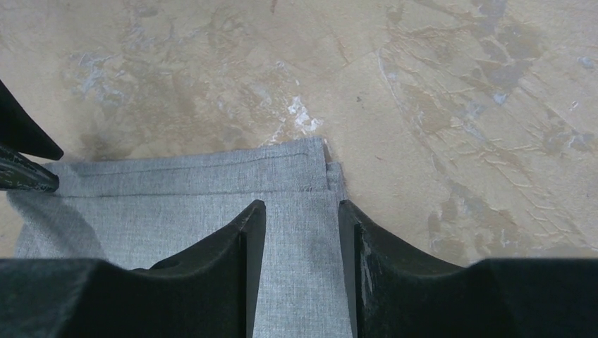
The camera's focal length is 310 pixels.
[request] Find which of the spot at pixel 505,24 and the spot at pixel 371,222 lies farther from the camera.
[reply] The spot at pixel 505,24
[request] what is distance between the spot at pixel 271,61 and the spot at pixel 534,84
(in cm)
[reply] ~17.5 centimetres
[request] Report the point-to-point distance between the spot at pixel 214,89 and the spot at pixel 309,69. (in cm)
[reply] ~7.4 centimetres
